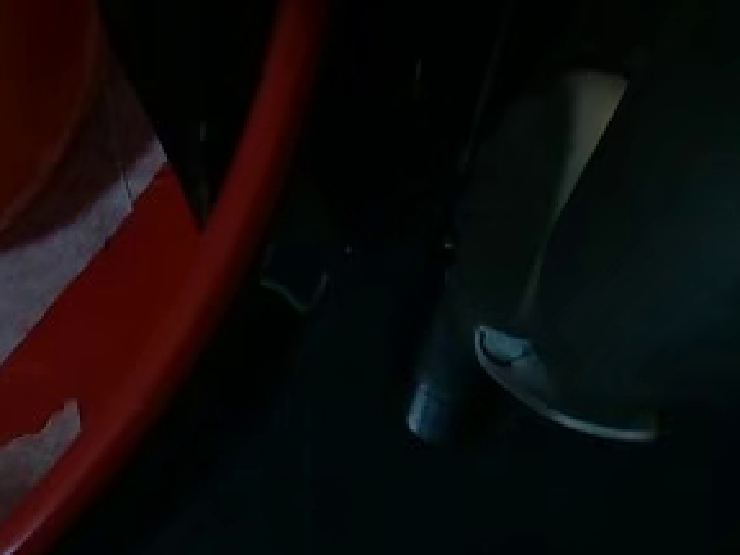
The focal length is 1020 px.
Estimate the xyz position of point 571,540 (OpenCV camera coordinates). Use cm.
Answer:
(11.7, 15.5, 60.2)

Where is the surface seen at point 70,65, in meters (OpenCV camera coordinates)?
(-0.033, -0.024, 0.111)

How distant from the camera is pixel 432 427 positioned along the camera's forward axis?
2.002 feet

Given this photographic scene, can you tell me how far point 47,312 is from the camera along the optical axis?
0.13m

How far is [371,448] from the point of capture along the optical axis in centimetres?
60.6

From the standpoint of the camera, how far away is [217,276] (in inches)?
2.46

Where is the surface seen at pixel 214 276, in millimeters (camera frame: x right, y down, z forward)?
(-10, 0, 63)

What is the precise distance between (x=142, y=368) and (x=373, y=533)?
0.56m

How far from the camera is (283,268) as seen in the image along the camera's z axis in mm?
68

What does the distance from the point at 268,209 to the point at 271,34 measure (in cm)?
1.1

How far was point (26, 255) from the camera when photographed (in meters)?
0.13

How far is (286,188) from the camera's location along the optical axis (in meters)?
0.06

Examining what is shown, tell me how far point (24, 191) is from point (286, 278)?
5.8cm

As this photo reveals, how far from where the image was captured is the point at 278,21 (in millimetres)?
64

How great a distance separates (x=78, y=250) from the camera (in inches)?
5.11
